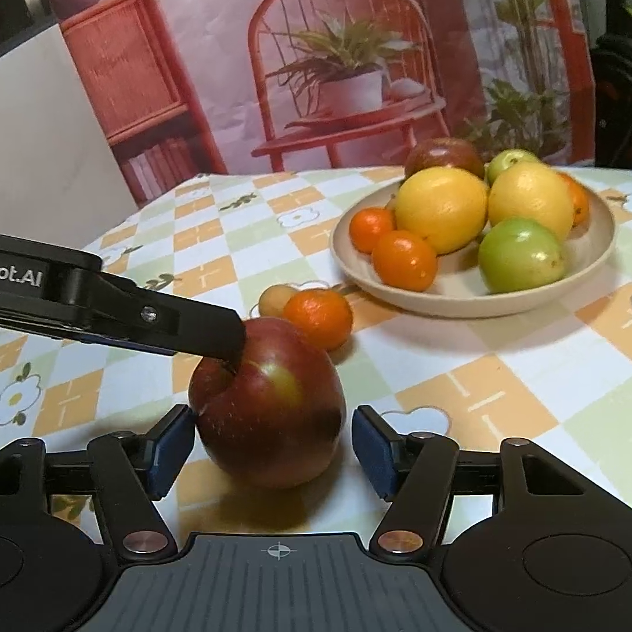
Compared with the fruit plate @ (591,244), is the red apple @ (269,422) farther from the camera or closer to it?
Closer.
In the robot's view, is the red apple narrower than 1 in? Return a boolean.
False
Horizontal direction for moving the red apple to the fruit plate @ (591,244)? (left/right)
Right.
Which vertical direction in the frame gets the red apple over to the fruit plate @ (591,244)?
Up.
